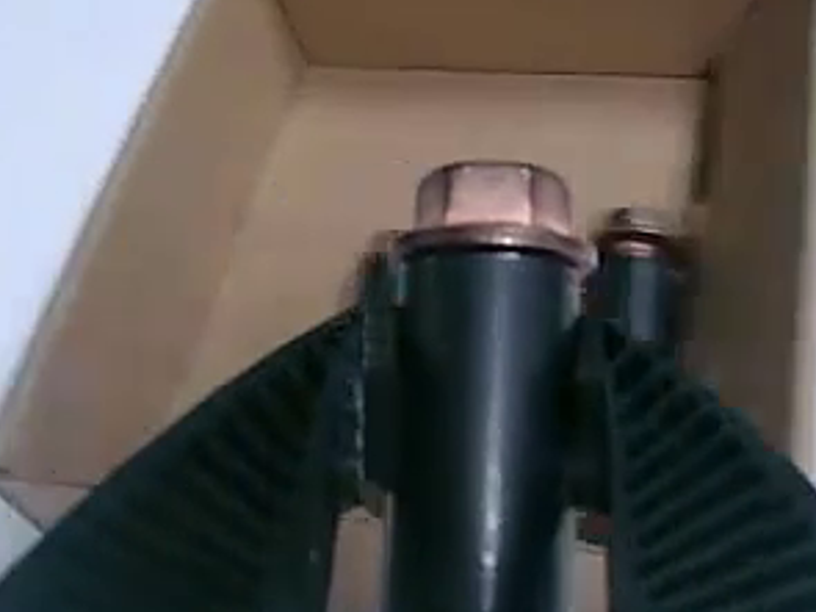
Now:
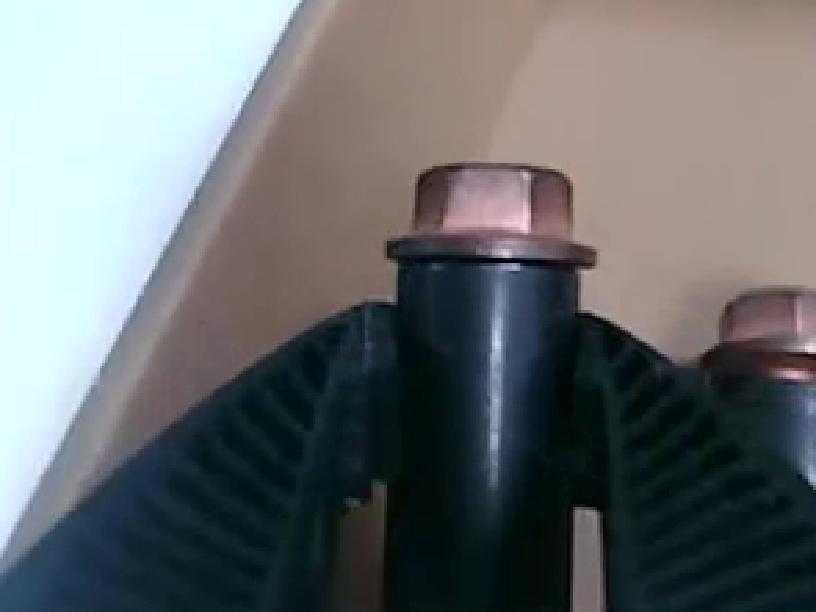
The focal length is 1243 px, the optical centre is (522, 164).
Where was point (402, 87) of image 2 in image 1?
[196, 159]
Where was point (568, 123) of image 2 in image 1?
[303, 179]
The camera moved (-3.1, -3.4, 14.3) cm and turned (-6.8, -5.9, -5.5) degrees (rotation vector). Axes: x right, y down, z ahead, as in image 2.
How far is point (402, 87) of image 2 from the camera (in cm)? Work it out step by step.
Same point in image 1: (196, 159)
Lens distortion: small
Without the rotation = (196, 159) rotated by (6.8, 5.9, 5.5) degrees = (336, -12)
Shift in y = -12 − 87 = -99 px
Pixels from centre = -12 − 164 = -176 px
Depth = (focal length × move down − pixels from centre × move ahead) ÷ shift = (1243 × (-3.4) − (-176) × 14.3) ÷ (-99) = (-4226.2 − (-2516.8)) ÷ (-99) = -1709.4 ÷ (-99) = 17.3 cm
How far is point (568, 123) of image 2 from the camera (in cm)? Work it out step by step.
Same point in image 1: (303, 179)
Lens distortion: small
Without the rotation = (303, 179) rotated by (6.8, 5.9, 5.5) degrees = (439, 17)
Shift in x = 439 − 568 = -129 px
Pixels from centre = 439 − 522 = -83 px
Depth = (focal length × move right − pixels from centre × move ahead) ÷ shift = (1243 × (-3.1) − (-83) × 14.3) ÷ (-129) = (-3853.3 − (-1186.9)) ÷ (-129) = -2666.4 ÷ (-129) = 20.7 cm
